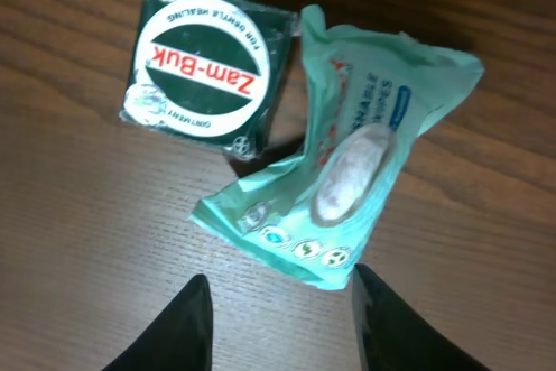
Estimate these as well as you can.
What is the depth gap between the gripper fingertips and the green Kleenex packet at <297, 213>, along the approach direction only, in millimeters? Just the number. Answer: 51
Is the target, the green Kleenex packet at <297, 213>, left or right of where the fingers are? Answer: right
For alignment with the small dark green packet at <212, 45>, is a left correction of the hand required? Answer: Yes
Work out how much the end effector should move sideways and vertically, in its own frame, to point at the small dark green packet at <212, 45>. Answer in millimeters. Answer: 23 to the left, 55 up
